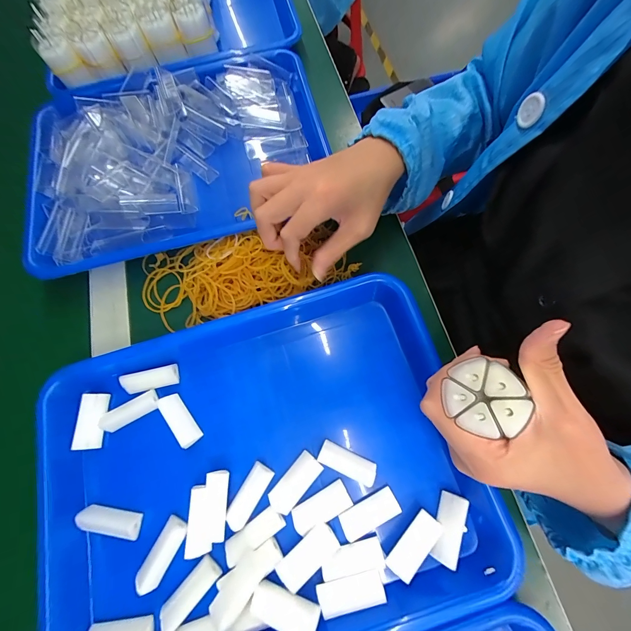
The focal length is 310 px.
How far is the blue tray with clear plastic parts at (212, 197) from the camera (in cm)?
34.8
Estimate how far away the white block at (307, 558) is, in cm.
22.4
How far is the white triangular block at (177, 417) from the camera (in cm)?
26.3
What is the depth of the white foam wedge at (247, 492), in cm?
24.2
